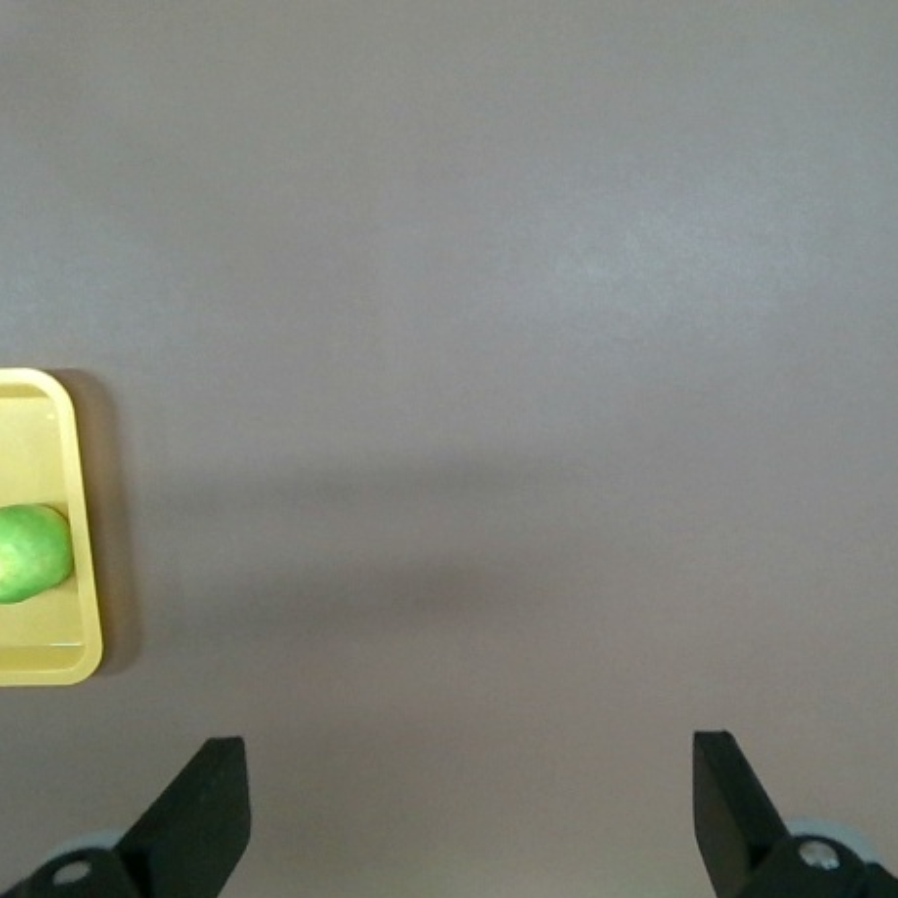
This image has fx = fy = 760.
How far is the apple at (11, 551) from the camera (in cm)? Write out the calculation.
Actual span ≈ 7.5 cm
Endpoints: (3, 507), (21, 601)
Span in pixels = √((21 − 3)² + (601 − 507)²) = 96 px
Depth = focal length × actual span ÷ span in pixels = 760 × 7.5 ÷ 96 = 59.4 cm
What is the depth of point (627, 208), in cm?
58.0
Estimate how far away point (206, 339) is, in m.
0.609
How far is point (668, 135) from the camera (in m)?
0.570
